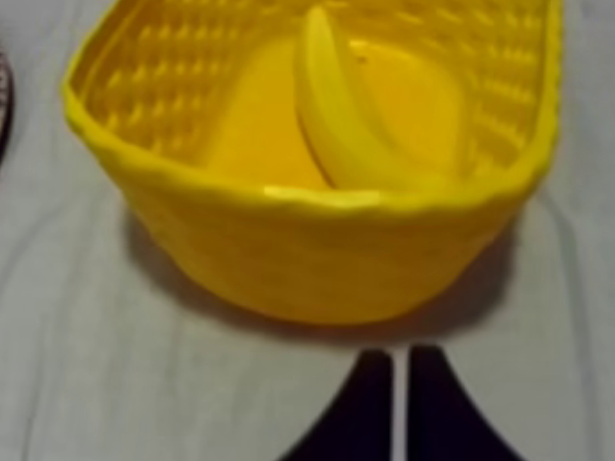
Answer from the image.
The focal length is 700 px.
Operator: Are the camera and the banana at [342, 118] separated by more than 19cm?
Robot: yes
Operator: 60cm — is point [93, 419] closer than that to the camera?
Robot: yes
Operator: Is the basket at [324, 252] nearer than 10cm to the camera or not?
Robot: no
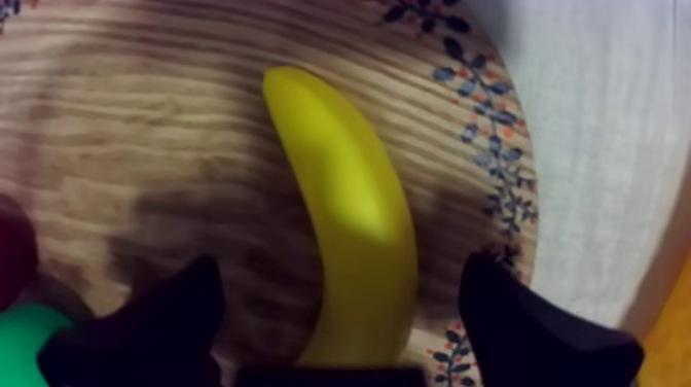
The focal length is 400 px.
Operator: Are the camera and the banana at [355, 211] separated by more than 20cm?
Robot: no
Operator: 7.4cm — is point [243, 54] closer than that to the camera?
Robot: no
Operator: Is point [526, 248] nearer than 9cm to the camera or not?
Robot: no
